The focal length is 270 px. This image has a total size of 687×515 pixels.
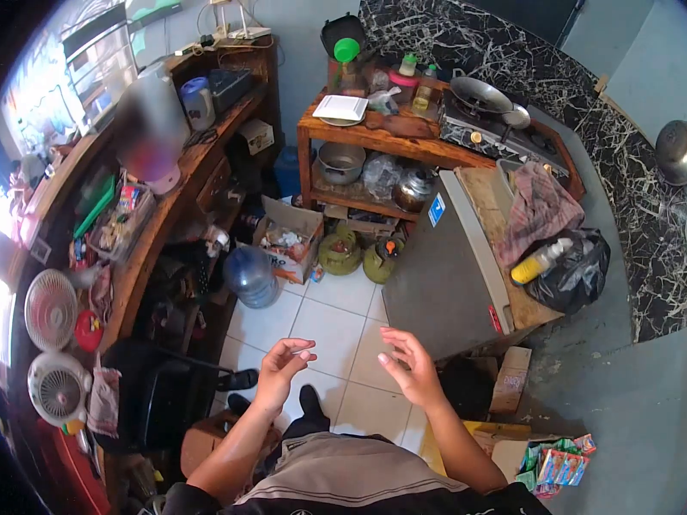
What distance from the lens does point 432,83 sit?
1.033 m

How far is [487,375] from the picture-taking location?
1194 millimetres

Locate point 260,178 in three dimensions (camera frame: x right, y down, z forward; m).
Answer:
(-0.542, -0.507, 1.587)

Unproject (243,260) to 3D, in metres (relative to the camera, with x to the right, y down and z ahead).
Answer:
(-0.523, 0.014, 1.307)

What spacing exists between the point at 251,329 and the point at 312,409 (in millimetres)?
586

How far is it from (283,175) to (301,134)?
812mm

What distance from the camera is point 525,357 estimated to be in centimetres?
109.8

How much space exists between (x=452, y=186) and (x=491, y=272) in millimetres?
282

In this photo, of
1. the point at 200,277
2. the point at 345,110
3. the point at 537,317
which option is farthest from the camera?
the point at 200,277

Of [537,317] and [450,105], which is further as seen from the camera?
[450,105]

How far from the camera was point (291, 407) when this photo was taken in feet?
4.315

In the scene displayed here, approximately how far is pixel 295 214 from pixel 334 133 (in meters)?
0.740

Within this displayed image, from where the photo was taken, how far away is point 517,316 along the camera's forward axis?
0.525 m

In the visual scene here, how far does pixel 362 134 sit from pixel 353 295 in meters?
1.020

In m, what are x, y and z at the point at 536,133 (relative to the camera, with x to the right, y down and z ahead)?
(1.023, -0.695, 1.036)

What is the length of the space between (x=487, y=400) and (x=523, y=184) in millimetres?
1320

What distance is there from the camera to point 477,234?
0.623 meters

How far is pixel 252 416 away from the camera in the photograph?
338mm

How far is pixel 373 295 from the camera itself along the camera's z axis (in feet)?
5.504

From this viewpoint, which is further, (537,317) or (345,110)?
(345,110)

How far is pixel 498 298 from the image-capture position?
548 mm

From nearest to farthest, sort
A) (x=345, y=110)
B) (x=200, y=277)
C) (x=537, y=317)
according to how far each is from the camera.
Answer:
1. (x=537, y=317)
2. (x=345, y=110)
3. (x=200, y=277)
